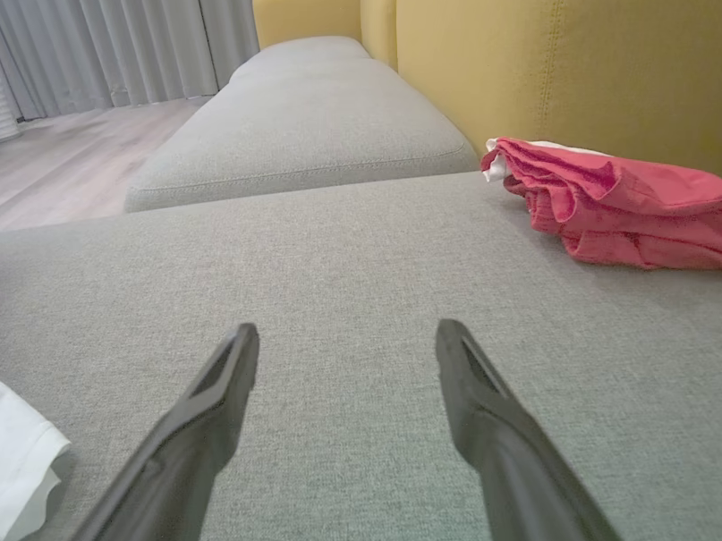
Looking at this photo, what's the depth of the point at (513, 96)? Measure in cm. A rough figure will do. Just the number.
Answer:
62
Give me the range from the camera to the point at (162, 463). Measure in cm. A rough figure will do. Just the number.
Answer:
7
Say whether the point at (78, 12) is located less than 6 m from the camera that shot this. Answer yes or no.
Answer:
Yes
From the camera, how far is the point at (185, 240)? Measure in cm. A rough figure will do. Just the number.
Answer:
35
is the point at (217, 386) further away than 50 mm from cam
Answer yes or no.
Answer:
Yes
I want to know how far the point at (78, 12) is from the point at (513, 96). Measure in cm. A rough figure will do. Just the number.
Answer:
391
